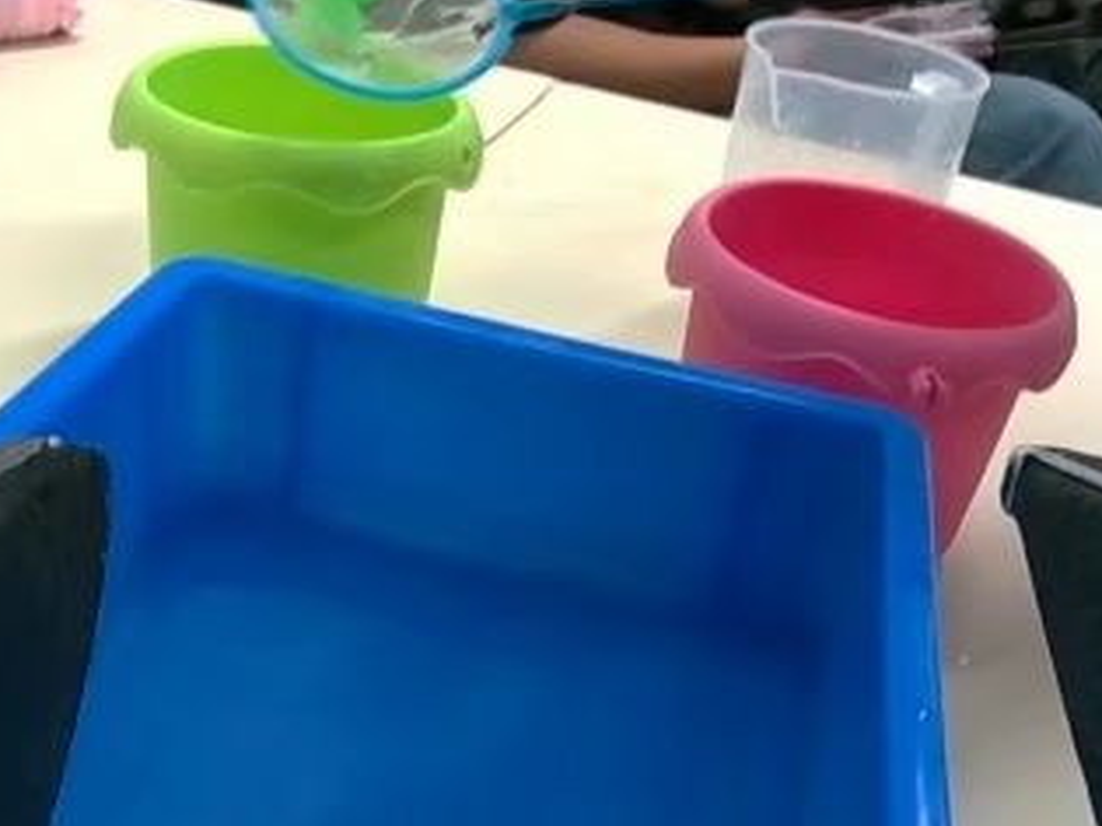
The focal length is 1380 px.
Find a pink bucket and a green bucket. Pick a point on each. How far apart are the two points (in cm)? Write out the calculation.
Pink bucket: at (886, 288), depth ≈ 39.2 cm
Green bucket: at (281, 169), depth ≈ 38.1 cm
Offset across the image ≈ 17.4 cm
Depth offset = 39.2 - 38.1 = 1.1 cm
Straight-line distance = √(offset across the image² + depth offset²) = √(17.4² + 1.1²) = 17.4 cm
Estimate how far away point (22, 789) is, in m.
0.080
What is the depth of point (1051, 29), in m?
0.381
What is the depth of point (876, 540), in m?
0.279
